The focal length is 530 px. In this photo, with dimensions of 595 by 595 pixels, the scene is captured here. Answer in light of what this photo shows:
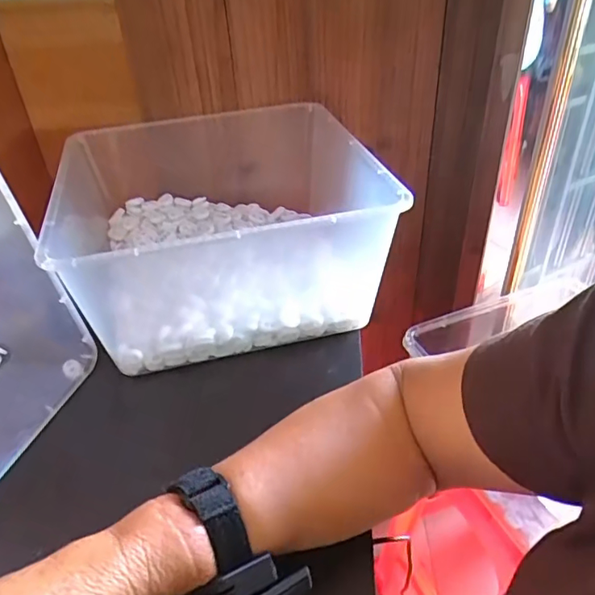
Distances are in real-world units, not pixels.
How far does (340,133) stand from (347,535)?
446 millimetres

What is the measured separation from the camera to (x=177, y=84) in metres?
0.602

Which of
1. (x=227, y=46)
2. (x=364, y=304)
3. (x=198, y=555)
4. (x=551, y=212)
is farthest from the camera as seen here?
(x=551, y=212)

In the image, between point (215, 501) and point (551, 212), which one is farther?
point (551, 212)

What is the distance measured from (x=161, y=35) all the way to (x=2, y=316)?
0.336 m

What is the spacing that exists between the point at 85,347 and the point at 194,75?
32.7 centimetres

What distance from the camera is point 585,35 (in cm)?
57.7

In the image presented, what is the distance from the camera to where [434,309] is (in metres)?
1.136

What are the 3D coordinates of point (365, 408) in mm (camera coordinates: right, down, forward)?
(44, 72, 341)

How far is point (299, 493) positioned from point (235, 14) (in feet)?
1.619

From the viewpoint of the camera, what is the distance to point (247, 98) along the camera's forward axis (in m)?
0.630

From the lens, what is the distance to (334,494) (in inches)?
12.54

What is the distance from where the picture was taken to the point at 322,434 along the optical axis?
33.0cm

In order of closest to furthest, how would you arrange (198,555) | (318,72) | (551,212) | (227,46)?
(198,555)
(227,46)
(318,72)
(551,212)

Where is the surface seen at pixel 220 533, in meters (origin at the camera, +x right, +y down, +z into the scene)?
(-0.041, 0.126, 0.280)

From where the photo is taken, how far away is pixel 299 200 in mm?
710

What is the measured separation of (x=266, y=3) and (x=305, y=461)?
475mm

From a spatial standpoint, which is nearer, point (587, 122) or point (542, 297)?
point (587, 122)

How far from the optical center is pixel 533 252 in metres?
0.782

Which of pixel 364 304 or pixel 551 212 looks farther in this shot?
pixel 551 212

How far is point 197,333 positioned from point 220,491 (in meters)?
0.209

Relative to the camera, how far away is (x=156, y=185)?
694 millimetres

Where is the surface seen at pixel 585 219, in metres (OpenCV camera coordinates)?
(0.449, -0.121, 0.819)
